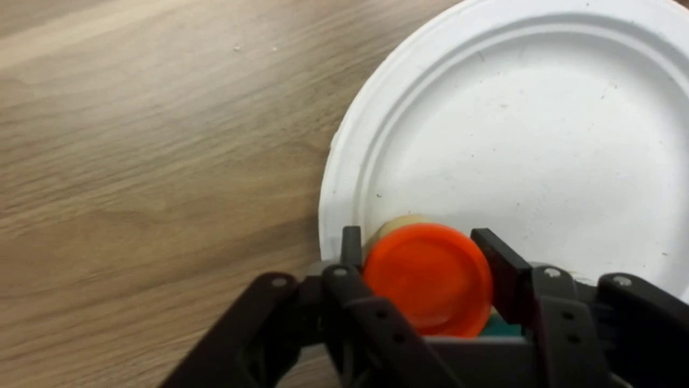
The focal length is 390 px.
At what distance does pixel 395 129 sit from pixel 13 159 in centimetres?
18.2

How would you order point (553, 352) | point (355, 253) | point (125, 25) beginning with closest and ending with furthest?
point (553, 352), point (355, 253), point (125, 25)

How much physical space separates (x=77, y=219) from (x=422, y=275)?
0.17 metres

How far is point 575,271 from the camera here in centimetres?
21.2

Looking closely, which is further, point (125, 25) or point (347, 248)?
point (125, 25)

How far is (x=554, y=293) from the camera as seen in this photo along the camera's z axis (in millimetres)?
113

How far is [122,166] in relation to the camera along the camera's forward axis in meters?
0.19

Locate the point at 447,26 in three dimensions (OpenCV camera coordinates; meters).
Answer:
(0.043, -0.073, 0.169)

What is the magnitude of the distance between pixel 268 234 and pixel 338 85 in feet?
0.27

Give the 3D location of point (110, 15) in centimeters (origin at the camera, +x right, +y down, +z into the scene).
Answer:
(-10.9, -8.3, 18.1)

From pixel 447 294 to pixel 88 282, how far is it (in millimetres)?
176

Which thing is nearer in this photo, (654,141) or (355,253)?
(355,253)

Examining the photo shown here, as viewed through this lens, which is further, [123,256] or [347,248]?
[123,256]

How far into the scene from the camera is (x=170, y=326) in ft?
0.67

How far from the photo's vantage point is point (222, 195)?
196 millimetres

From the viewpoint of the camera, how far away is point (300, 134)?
0.19 meters

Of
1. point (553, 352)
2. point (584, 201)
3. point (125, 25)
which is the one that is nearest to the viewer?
point (553, 352)

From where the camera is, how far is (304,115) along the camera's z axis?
192 mm

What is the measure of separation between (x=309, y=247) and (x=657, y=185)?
183mm

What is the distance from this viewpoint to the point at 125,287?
0.659 feet

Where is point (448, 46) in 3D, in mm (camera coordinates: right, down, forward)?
(44, -65, 171)

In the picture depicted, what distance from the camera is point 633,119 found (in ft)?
0.65

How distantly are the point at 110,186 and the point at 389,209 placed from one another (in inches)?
5.42
